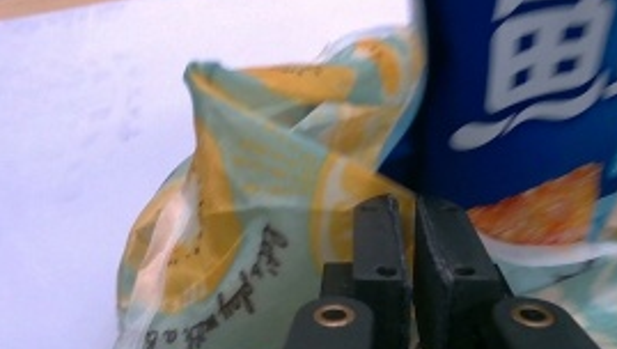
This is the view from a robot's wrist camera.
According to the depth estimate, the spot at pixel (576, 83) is 12.7 cm from the camera.
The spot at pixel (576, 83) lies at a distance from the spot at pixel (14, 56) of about 37.5 cm.
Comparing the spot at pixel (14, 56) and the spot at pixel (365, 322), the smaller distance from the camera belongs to the spot at pixel (365, 322).
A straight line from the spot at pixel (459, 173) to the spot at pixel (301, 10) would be 33.7 cm long.
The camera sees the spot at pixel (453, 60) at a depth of 11.8 cm.
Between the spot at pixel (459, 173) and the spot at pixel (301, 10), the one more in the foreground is the spot at pixel (459, 173).
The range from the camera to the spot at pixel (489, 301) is 7.4 cm.
